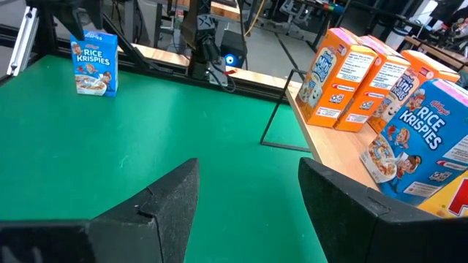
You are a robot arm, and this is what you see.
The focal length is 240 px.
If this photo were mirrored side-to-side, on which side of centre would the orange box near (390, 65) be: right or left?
Left.
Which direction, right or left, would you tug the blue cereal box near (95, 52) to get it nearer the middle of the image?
Right.
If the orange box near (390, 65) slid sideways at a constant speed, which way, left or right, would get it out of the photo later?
Left.
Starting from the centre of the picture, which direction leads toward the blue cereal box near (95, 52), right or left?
Left.
